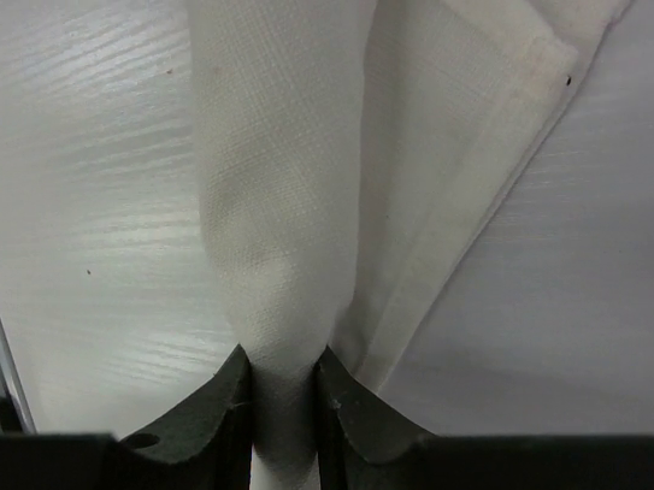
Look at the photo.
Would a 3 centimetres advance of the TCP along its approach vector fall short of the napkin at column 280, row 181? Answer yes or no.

No.

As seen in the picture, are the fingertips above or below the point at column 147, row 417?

Above.

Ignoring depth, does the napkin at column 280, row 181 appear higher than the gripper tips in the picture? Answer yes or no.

Yes.

